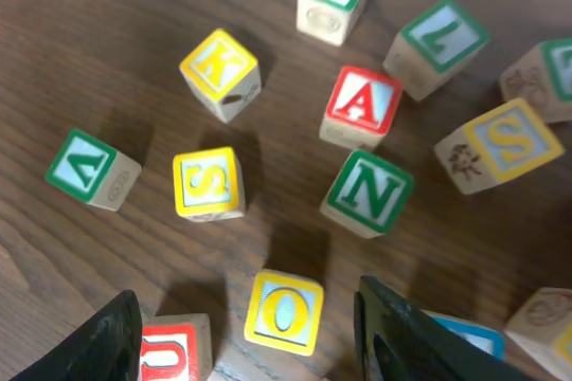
### If the wooden cube @ <94, 173> were moved halfway toward the yellow block @ <287, 296>, would it then be left of the yellow block @ <287, 296> in the camera's view?
Yes

### Reading the picture downward from its upper edge, which comes last, the yellow block @ <287, 296> or the wooden cube @ <94, 173>?
The yellow block

### Looking from the camera, where would a wedge on the yellow block @ <287, 296> stop it from drifting sideways into the wooden cube @ <94, 173>, left or right?
Left

